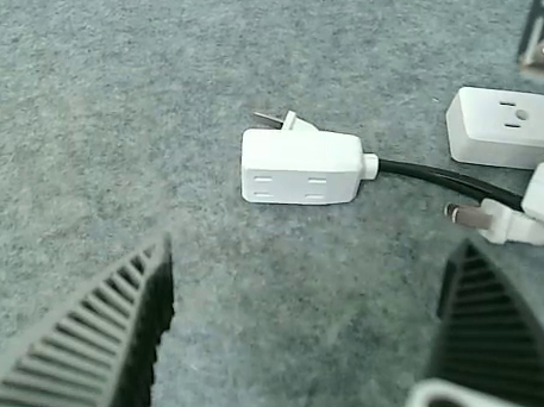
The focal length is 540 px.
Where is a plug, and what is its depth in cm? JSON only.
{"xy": [507, 129], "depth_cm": 23.0}
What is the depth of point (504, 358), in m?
0.084
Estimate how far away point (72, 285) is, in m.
0.227
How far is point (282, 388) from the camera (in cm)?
19.8
